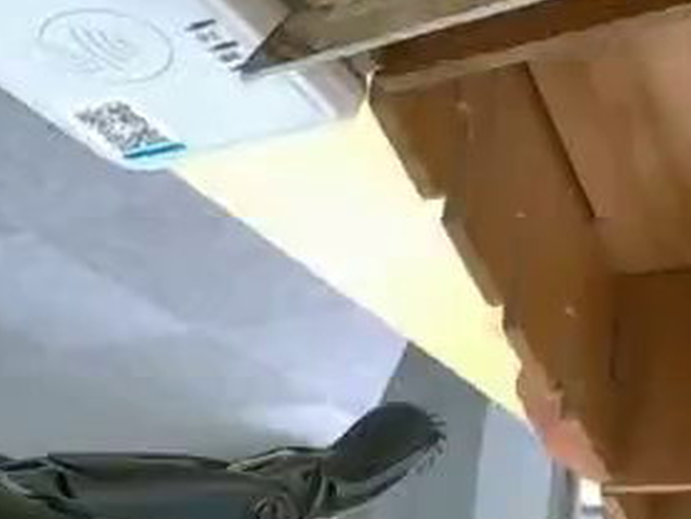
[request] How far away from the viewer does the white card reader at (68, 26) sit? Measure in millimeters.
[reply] It's 267 mm away.
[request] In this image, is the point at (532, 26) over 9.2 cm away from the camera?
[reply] Yes
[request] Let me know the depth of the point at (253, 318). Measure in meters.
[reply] Roughly 2.46 m from the viewpoint.
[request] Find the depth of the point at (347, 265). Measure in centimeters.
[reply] Its depth is about 43 cm.
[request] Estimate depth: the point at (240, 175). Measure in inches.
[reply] 15 in.
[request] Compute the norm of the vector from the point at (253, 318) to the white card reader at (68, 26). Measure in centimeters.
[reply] Roughly 220 cm in a straight line.
